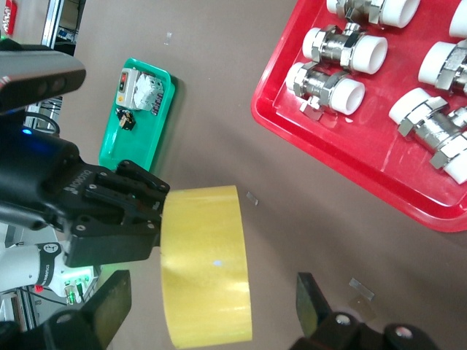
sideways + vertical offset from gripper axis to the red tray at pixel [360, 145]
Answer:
right 17.3 cm, then up 7.6 cm
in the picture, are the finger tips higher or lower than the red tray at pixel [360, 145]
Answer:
lower
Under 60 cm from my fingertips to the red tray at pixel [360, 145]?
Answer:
yes
